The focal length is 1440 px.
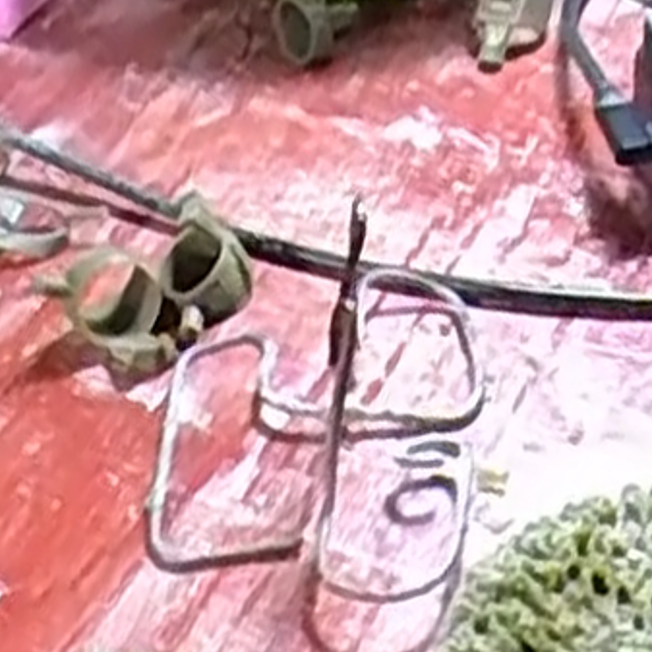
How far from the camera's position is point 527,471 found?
1.077ft

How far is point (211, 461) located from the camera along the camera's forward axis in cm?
33.7

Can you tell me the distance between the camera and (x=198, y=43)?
19.63 inches

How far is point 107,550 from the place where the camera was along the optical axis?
317 mm

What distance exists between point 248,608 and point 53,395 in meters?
0.089

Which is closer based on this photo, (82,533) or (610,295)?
(82,533)

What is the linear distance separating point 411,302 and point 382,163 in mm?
70

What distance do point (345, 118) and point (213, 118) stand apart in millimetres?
42

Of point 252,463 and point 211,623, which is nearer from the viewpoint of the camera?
point 211,623

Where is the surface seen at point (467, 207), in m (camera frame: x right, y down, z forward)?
(0.040, -0.033, 0.411)

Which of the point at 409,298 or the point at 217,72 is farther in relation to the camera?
the point at 217,72

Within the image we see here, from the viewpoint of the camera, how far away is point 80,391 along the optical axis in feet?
1.179

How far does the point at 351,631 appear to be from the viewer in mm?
294

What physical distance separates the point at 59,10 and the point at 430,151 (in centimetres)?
17.5

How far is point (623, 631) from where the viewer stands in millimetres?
233

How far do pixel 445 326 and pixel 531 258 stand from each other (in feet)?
0.124

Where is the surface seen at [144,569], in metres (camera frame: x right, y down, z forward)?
(-0.039, 0.053, 0.310)

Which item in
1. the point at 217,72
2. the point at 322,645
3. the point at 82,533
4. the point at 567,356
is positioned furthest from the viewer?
the point at 217,72

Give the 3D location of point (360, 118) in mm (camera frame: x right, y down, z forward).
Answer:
(11, -65, 455)

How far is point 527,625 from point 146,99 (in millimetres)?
285

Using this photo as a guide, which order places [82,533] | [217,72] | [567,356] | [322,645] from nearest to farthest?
[322,645]
[82,533]
[567,356]
[217,72]

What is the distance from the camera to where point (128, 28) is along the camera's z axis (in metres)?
0.516

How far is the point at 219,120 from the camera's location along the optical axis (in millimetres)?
458
